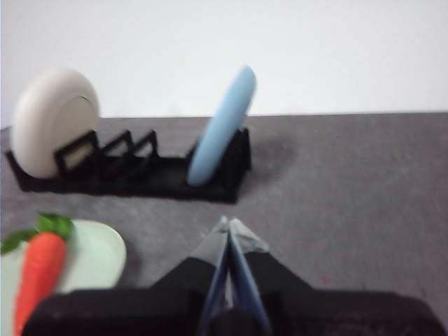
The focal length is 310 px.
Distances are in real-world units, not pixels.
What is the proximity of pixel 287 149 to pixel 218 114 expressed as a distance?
0.255 meters

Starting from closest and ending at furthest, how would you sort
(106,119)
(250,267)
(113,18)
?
(250,267) < (113,18) < (106,119)

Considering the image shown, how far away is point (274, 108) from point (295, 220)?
1.400ft

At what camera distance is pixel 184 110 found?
84.4 centimetres

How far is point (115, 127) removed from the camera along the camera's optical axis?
83.5 cm

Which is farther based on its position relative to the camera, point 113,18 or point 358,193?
point 113,18

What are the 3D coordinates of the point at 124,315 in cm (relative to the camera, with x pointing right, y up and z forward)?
(-1.7, -2.5, 5.3)

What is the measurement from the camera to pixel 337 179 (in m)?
0.493

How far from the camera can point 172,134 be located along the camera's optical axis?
742 millimetres

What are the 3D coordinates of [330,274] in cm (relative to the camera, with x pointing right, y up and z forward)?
(10.6, -11.2, 33.2)

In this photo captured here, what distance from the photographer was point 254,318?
3.08 inches

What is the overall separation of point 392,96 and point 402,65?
2.72 inches

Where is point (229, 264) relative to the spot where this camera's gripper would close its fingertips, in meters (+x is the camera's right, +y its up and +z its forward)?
(0.000, -0.011, -0.014)

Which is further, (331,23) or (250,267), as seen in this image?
(331,23)

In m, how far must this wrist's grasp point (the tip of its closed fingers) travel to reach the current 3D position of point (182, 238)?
0.290

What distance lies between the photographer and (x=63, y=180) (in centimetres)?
53.8

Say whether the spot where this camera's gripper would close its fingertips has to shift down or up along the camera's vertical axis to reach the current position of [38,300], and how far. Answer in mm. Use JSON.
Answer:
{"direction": "down", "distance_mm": 105}

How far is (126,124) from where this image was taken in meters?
0.849

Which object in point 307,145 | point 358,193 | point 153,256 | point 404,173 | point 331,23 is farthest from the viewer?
point 331,23

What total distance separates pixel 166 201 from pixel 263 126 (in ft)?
1.086

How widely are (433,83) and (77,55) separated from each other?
863 mm

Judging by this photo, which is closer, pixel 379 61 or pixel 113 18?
pixel 379 61

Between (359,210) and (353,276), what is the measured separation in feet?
0.392

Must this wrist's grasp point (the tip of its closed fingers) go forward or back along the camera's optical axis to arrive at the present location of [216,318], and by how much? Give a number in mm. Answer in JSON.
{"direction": "back", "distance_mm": 56}

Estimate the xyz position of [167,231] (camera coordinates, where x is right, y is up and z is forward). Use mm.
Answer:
(-83, -88, 424)

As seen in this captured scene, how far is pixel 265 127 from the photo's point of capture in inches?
28.39

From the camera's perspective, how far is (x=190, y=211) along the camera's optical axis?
1.509 ft
